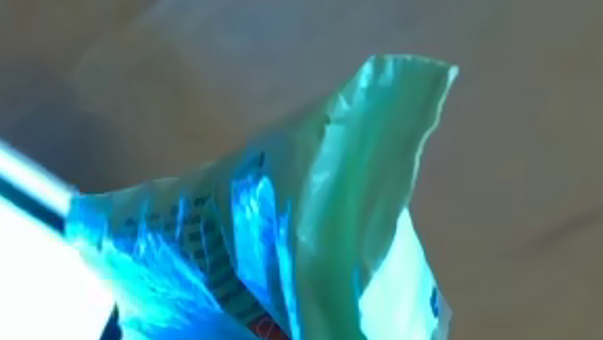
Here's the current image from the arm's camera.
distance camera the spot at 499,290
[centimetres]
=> about 24.4cm
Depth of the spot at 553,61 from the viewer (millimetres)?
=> about 195mm
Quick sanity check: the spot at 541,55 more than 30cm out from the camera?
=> nope
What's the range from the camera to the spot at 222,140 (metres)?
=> about 0.232m
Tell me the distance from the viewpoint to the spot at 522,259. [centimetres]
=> about 23.5cm
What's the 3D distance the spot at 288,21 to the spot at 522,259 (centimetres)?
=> about 11.7cm
